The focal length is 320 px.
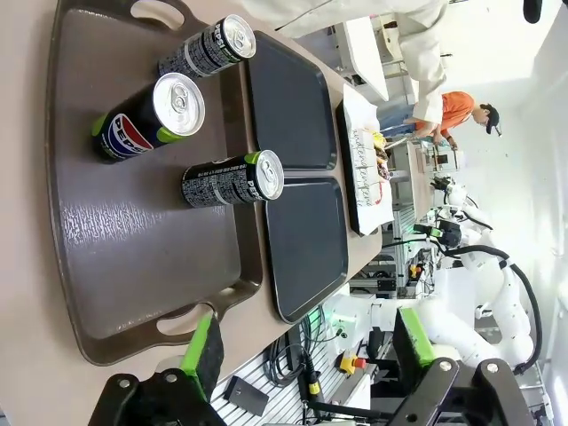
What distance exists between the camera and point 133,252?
31.0 cm

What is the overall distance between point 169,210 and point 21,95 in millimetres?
212

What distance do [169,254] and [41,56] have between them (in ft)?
0.852

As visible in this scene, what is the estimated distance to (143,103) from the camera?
0.706 feet

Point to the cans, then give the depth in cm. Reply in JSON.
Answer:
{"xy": [145, 119], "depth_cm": 21.8}

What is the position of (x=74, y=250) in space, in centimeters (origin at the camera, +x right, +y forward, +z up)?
(-19.4, 25.4, -3.1)

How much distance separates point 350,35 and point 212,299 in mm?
1428

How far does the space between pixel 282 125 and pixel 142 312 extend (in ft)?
1.381

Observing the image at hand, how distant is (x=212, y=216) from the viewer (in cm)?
41.9

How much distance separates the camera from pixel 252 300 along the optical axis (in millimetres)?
474

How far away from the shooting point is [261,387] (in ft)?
2.322

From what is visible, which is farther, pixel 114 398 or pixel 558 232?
pixel 558 232

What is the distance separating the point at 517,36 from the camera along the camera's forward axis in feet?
8.955

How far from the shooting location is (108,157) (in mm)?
288

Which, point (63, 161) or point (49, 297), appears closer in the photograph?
point (49, 297)

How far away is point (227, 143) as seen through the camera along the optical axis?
44.9 centimetres

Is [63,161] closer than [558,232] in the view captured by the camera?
Yes

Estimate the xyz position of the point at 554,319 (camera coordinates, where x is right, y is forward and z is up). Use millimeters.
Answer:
(3900, 3273, -1466)
